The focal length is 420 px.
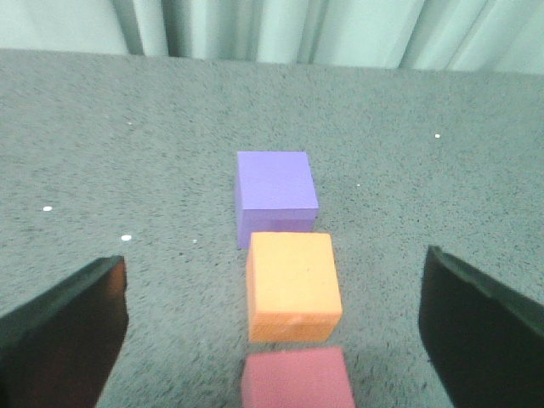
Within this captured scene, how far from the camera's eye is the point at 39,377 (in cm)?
6.6

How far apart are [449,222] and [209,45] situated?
352 millimetres

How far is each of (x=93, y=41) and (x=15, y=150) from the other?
0.556 feet

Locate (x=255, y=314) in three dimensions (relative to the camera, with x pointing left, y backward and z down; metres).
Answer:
(0.011, -0.273, 0.084)

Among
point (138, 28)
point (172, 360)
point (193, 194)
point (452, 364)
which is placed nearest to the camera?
point (452, 364)

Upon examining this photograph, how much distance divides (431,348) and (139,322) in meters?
0.27

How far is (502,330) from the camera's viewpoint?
7.2cm

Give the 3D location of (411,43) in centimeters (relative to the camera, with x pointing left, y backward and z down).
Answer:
(-18.5, -55.8, -18.8)

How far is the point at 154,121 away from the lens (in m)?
0.45

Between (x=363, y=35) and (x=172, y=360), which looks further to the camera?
(x=363, y=35)

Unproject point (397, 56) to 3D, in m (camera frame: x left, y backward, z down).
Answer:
(-0.164, -0.552, -0.169)

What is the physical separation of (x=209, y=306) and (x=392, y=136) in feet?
0.94

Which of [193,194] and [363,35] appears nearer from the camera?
[193,194]

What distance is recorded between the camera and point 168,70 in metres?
0.50

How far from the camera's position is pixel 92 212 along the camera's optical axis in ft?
1.21

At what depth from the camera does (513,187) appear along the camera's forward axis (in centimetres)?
45.3

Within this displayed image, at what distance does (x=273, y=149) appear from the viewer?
0.44 meters

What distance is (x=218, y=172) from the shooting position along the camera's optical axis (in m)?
0.41

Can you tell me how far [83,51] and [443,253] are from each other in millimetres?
516

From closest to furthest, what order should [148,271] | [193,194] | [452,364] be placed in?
[452,364], [148,271], [193,194]

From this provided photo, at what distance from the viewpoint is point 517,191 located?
45.1 cm

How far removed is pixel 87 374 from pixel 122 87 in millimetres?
442

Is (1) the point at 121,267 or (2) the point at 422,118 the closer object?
(1) the point at 121,267
